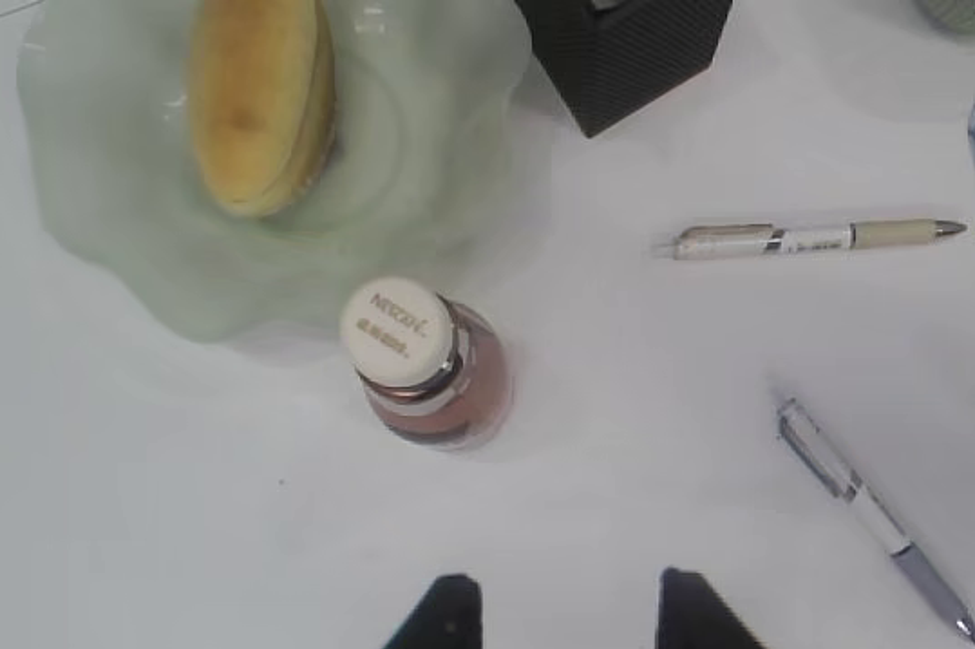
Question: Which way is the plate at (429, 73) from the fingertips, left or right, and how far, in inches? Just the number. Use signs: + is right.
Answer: -2.5

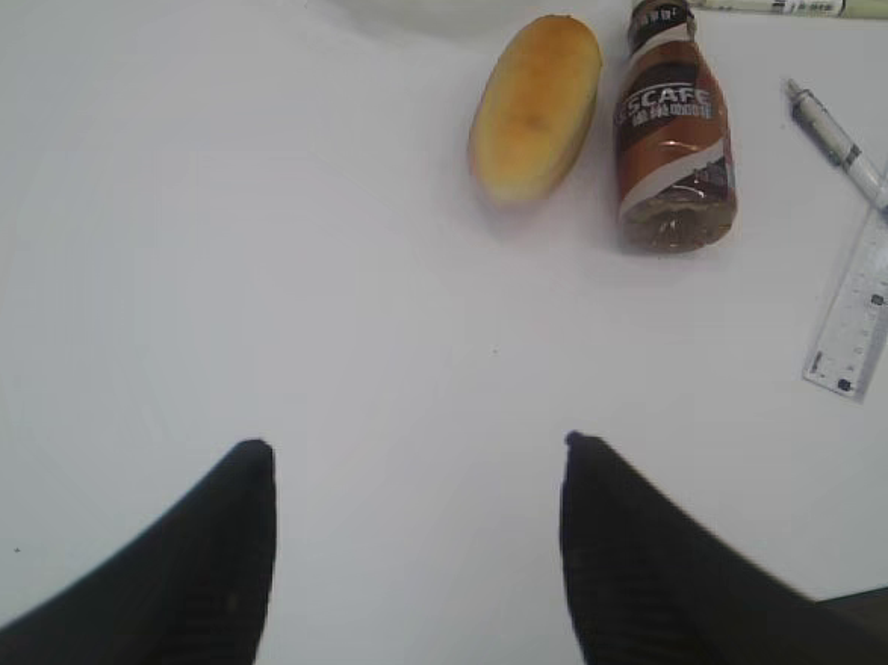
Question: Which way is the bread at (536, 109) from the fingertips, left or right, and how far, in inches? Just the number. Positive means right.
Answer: 2.4

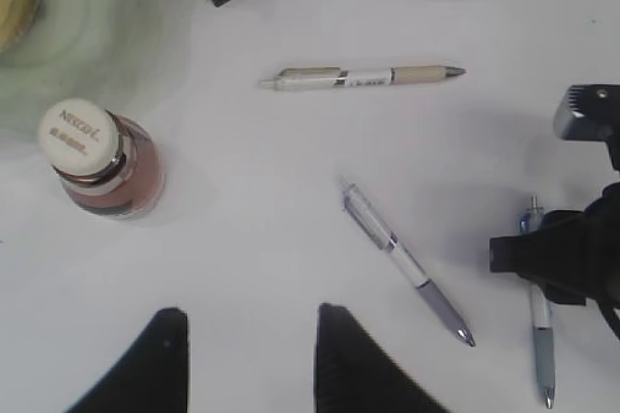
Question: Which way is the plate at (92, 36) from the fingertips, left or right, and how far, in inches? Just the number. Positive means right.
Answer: -4.3

